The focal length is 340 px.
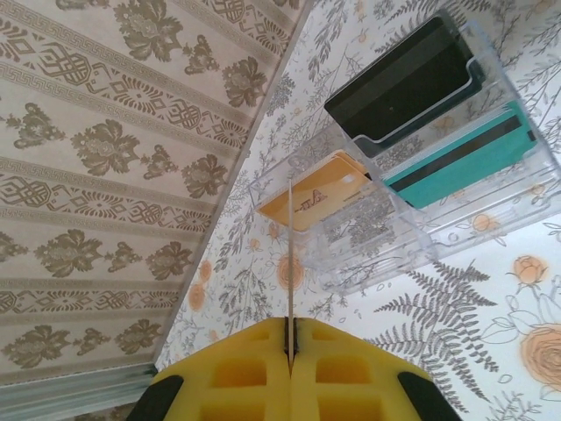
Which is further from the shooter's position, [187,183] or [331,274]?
[187,183]

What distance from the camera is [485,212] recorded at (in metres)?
0.261

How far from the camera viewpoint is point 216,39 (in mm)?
416

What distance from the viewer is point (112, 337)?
516mm

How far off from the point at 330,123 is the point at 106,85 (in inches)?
9.74

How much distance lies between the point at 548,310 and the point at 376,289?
4.94 inches

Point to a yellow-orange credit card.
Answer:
(320, 191)

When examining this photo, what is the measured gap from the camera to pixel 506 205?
0.253 metres

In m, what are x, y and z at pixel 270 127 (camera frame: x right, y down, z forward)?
(-0.017, -0.109, 0.446)

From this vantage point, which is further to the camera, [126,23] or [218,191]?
[218,191]

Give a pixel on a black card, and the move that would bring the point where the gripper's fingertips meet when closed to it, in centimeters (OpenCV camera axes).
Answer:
[399,83], offset (7.1, -11.4, 12.0)

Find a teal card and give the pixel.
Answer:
[456,158]

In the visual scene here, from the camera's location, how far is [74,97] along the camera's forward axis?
35.5 cm

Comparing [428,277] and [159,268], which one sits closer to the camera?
[428,277]

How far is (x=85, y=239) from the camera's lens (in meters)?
0.427

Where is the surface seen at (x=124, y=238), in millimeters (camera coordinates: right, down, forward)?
(-215, 36, 458)

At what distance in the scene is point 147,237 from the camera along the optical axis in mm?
479

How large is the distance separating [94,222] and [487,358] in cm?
43.4

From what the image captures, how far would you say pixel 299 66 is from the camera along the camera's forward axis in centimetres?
42.9

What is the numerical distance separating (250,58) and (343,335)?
17.50 inches

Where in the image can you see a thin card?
[291,281]
